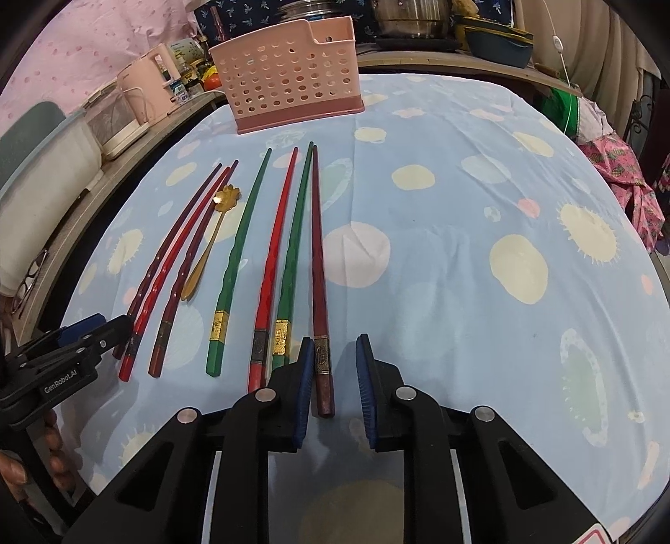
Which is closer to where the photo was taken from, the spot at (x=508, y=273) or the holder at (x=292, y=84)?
The closer one is the spot at (x=508, y=273).

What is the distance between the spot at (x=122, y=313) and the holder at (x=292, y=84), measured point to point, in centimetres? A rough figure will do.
It's about 32 cm.

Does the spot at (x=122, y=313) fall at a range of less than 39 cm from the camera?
yep

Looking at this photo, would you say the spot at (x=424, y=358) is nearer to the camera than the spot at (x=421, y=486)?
nope

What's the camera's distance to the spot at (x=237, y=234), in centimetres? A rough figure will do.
It's 18 cm away.

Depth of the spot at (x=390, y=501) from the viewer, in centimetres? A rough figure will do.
8 cm from the camera.

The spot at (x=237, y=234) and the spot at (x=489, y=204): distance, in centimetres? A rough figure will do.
Best guess: 19 cm.

